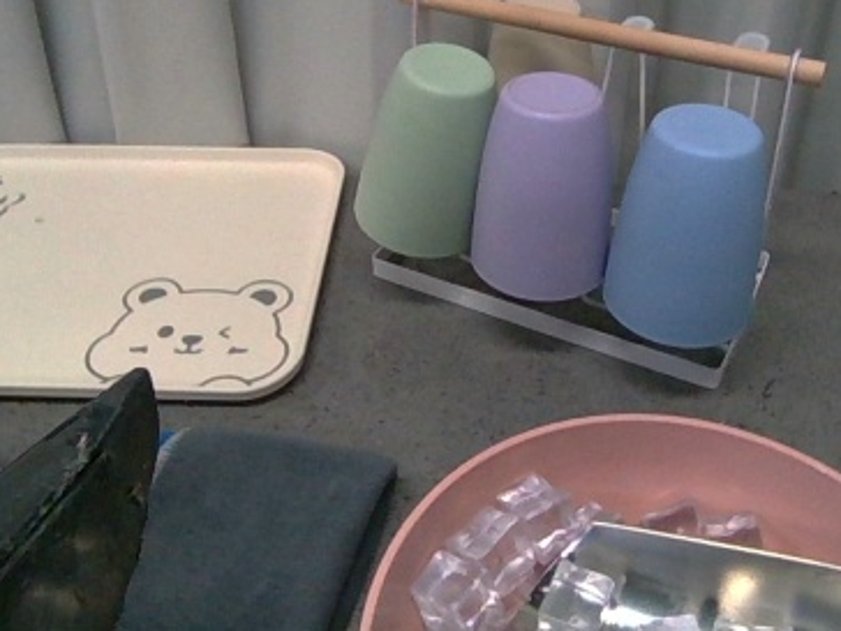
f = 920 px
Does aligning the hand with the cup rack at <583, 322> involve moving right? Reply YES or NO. YES
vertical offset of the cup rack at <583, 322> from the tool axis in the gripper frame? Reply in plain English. The TCP, moving up or down in the gripper's own frame to center on the cup rack at <583, 322>, needs to go 10.6 in down.
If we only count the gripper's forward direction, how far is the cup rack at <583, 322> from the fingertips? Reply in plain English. To be level with the cup rack at <583, 322>, the gripper must still advance 13.9 in.
